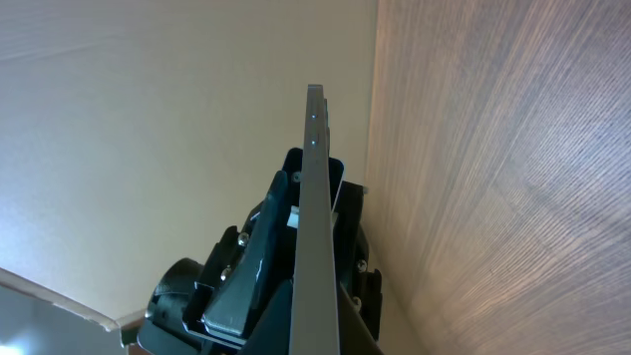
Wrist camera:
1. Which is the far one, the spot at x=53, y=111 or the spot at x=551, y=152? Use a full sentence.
Measured from the camera, the farther of the spot at x=53, y=111 and the spot at x=551, y=152 is the spot at x=53, y=111.
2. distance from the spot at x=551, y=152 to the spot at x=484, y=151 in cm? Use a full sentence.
In the real scene, the spot at x=551, y=152 and the spot at x=484, y=151 are separated by 8.1 cm, point to point.
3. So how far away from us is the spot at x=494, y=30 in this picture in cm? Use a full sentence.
The camera sees the spot at x=494, y=30 at a depth of 27.9 cm.
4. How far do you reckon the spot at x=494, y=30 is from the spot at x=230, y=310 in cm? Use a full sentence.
Going straight from the spot at x=494, y=30 to the spot at x=230, y=310 covers 30.1 cm.
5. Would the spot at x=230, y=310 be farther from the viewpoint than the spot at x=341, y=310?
Yep
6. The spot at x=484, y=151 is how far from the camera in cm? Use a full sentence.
In camera coordinates, the spot at x=484, y=151 has a depth of 34.3 cm.
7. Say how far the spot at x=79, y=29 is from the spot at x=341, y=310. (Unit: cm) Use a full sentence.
A string stretched from the spot at x=79, y=29 to the spot at x=341, y=310 would measure 42.7 cm.
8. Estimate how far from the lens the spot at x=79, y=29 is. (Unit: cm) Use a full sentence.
The spot at x=79, y=29 sits 34.7 cm from the camera.
